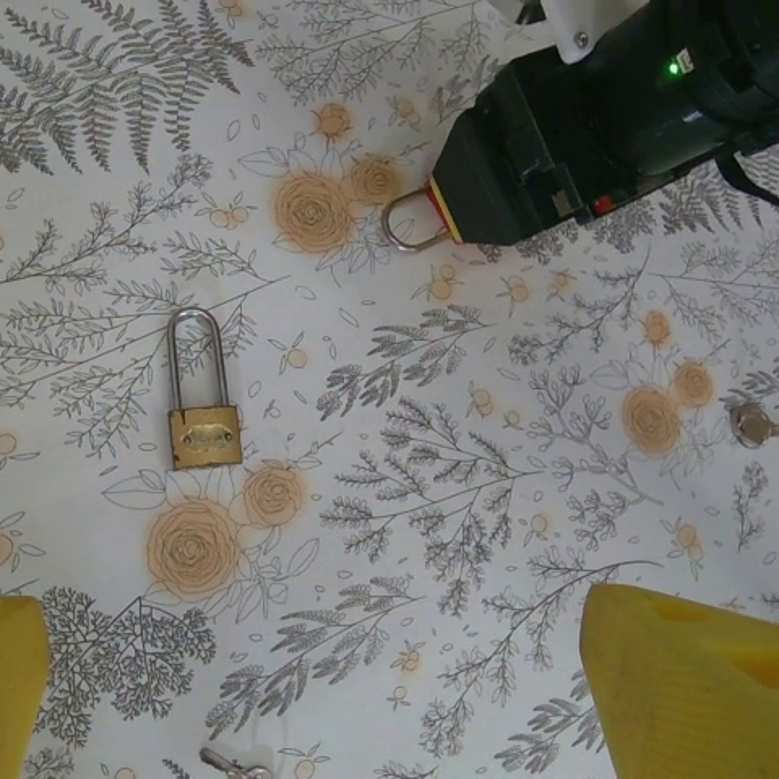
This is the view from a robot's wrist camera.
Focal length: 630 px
### Which side, right or left, should the arm veer to avoid clipping the key at pixel (752,426)?
Left

### Going straight to the brass padlock at pixel (203,434) from the key at pixel (752,426), does the wrist move toward the image's left or right side?
Left

### Would moving the gripper left in the camera's view bring it closer to the brass padlock at pixel (203,434)?
Yes

